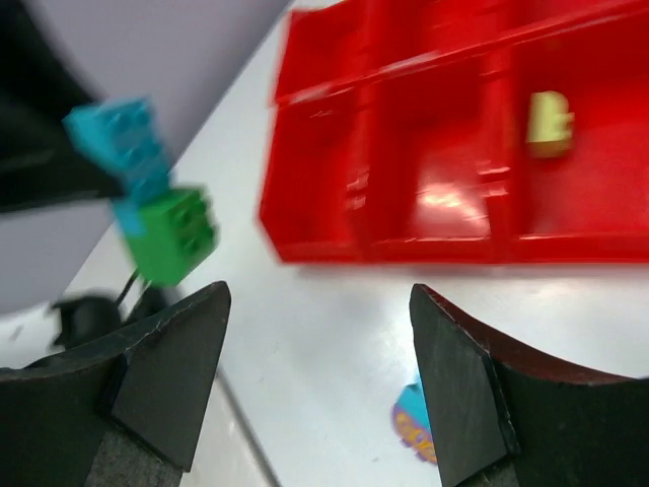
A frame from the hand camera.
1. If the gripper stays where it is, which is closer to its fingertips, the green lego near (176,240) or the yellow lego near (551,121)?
The green lego.
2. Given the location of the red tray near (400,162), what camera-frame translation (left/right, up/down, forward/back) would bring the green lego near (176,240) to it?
Right: 14.8 cm / up: 8.1 cm / forward: 21.5 cm.
